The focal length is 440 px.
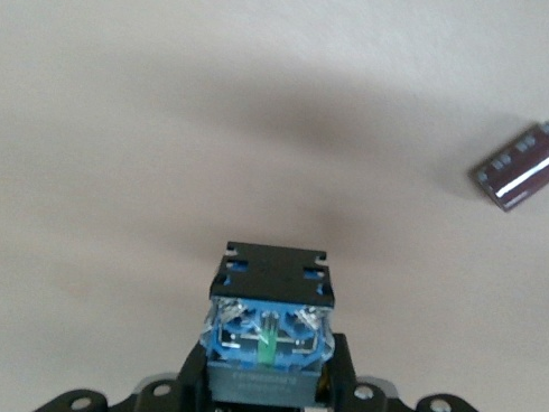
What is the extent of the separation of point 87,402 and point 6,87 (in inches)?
9.85

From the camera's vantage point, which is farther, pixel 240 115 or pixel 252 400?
pixel 240 115

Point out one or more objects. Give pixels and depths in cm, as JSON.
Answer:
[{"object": "dark capacitor", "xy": [528, 166], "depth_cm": 23.5}]

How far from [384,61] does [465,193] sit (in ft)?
0.32

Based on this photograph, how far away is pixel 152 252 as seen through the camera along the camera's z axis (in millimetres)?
313

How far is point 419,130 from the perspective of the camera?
0.26 m

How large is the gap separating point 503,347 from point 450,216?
0.11 meters

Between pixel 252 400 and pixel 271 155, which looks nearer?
pixel 252 400

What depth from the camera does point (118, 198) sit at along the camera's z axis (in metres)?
0.30

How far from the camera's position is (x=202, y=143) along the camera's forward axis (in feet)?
0.93

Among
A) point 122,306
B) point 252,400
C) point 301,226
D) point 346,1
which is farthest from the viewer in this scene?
point 122,306

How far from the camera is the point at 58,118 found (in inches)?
11.46

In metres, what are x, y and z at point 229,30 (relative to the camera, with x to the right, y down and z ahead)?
(-0.027, -0.105, 0.258)

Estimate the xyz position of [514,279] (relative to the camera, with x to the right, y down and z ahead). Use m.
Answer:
(0.162, 0.050, 0.282)

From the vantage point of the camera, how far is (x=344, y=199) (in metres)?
0.28

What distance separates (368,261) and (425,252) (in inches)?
1.52

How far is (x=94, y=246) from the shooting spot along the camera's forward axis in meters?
0.32

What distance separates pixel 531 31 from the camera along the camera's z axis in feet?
0.77
